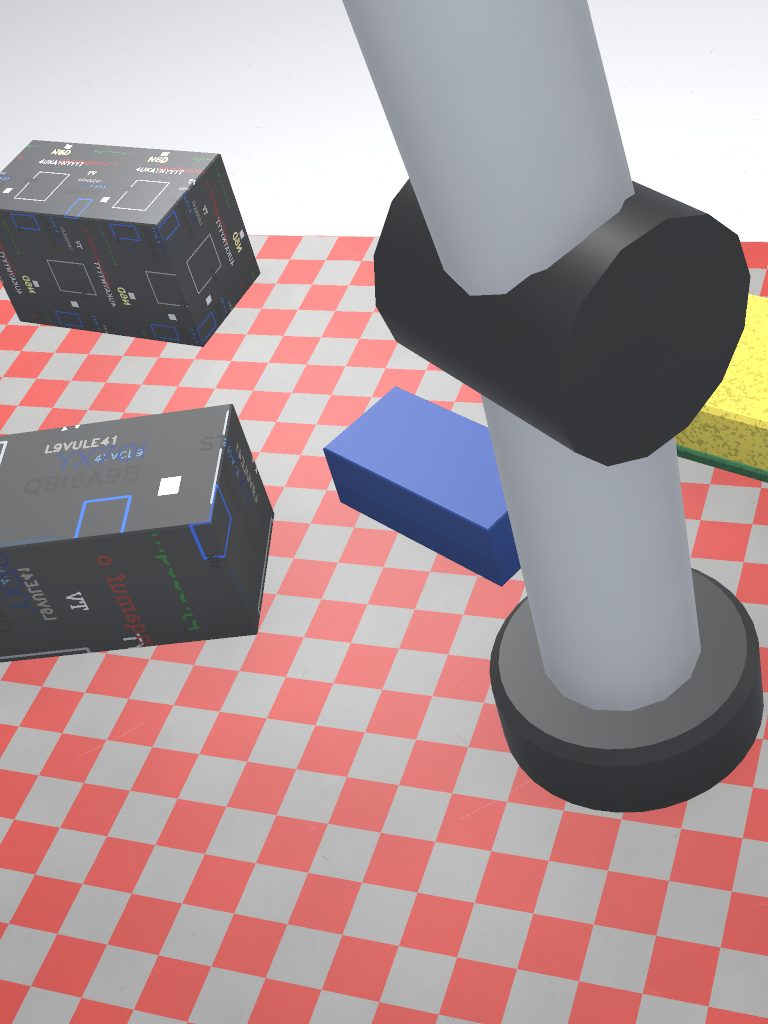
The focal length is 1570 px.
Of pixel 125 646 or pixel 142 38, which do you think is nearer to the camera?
pixel 125 646

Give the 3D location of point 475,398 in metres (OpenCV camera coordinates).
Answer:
(0.042, -0.052, 0.717)

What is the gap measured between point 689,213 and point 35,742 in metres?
0.354

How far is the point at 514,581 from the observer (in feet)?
2.071

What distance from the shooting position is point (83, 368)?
2.628 ft

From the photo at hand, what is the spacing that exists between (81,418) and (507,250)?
0.415 meters

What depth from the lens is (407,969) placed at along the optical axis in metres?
0.518

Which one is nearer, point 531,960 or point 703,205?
point 531,960

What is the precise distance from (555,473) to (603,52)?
1.852 metres

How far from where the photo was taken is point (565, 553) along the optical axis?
1.574 feet

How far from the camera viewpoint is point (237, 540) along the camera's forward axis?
0.628 metres

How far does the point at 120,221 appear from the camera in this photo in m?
0.750

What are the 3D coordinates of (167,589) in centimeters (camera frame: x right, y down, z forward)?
(-8.6, 3.1, 62.4)

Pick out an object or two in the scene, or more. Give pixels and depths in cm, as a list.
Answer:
- block (427, 481): 63.5 cm

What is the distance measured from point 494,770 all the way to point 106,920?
149 mm

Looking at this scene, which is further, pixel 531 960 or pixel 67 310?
pixel 67 310

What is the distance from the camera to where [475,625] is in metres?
0.619

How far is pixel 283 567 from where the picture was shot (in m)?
0.666
